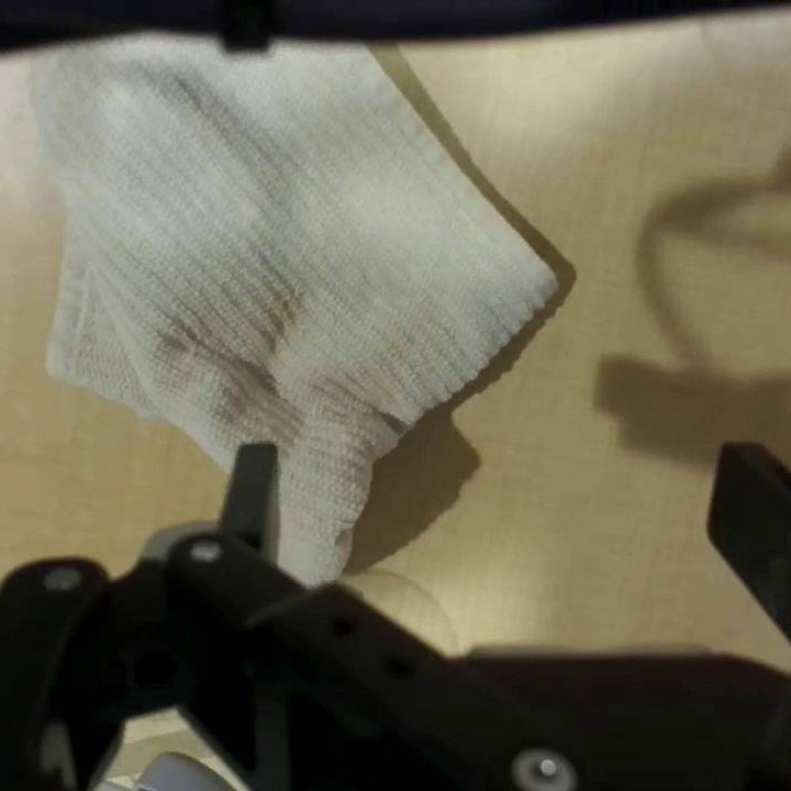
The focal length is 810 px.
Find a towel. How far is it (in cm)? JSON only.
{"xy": [311, 242], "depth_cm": 28.3}
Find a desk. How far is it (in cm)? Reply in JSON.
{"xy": [3, 463], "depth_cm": 33.7}
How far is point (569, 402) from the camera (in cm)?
32.5
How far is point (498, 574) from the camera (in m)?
0.349
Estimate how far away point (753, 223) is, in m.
0.302
